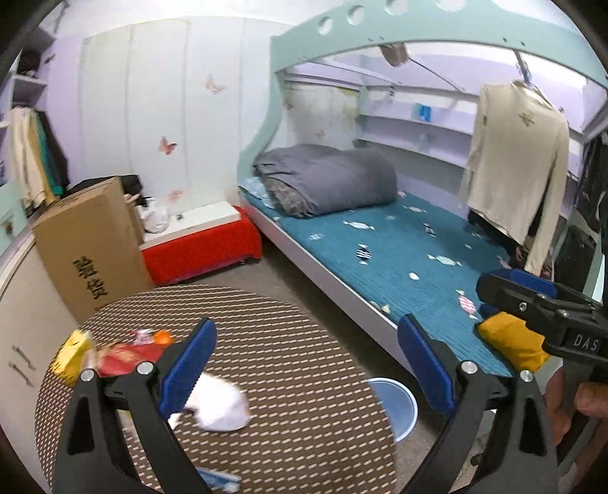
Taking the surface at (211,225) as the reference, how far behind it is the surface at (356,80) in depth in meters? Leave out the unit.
0.26

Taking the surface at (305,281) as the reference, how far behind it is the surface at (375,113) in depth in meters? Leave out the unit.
0.24

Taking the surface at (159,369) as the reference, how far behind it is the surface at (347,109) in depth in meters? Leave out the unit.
1.73

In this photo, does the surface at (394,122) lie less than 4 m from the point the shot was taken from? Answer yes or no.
Yes.

